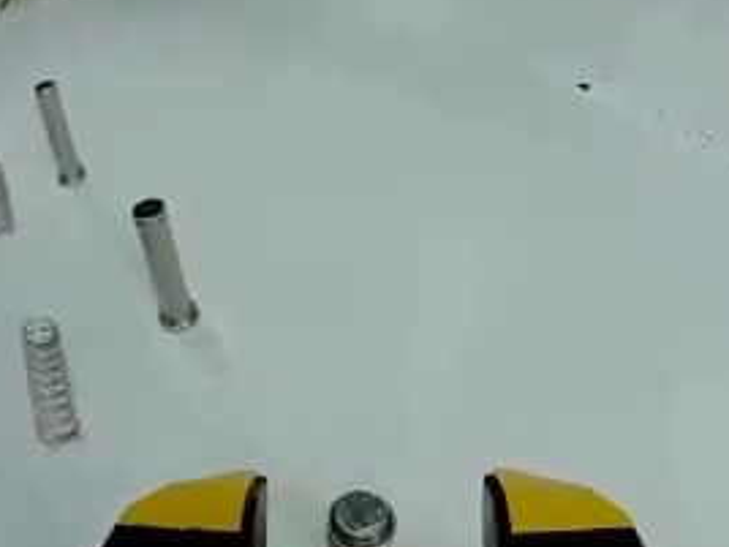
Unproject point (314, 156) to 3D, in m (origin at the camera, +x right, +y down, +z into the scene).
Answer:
(-0.027, -0.062, 0.303)

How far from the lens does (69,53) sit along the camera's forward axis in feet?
1.299

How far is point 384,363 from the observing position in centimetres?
21.3

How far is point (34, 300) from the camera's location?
0.224 meters

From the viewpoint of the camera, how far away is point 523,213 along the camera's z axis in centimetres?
27.5

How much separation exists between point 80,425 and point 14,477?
0.032 metres

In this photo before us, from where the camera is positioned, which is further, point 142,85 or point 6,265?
point 142,85

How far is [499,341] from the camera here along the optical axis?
22.2 cm

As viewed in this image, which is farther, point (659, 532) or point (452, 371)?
point (452, 371)

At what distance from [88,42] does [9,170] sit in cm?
18.1

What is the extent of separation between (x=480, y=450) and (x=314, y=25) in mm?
359

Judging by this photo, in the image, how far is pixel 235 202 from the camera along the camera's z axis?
10.79 inches

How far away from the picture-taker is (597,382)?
20.9 cm

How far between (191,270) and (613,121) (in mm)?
278

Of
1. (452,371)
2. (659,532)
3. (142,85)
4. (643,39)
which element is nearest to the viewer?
(659,532)

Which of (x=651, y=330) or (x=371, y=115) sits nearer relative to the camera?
(x=651, y=330)

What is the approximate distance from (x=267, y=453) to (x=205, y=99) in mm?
241

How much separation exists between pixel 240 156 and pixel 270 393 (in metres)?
0.148

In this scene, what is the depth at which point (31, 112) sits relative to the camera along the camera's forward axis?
33.2 cm

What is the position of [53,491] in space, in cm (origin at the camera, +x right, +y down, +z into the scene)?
(-10.5, 7.6, 16.7)

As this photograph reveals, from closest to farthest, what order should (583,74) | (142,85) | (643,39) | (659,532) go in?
(659,532), (142,85), (583,74), (643,39)

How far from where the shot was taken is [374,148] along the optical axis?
31.0 cm

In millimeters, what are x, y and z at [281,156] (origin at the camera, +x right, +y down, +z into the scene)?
(-44, -62, 302)
